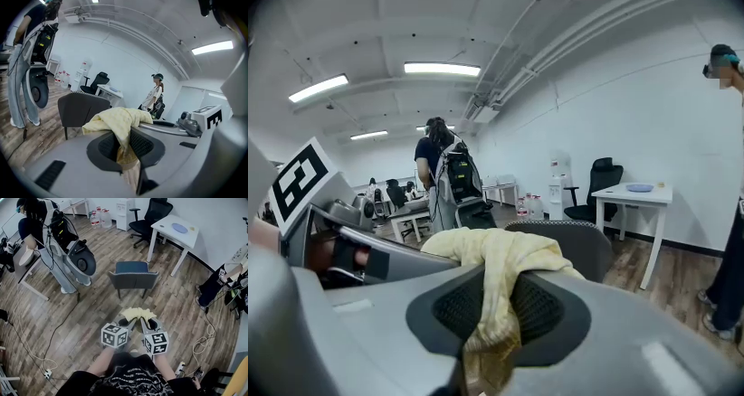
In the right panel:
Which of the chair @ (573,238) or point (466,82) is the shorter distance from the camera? The chair @ (573,238) is closer.
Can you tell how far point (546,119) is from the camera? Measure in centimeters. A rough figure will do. Its depth is about 227 centimeters.
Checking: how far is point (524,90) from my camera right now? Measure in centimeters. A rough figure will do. Somewhere near 257 centimeters.
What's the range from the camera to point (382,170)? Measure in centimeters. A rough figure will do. Close to 411 centimeters.
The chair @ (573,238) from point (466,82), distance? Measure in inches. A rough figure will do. 149 inches
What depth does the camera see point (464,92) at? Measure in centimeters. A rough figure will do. Looks like 303 centimeters.
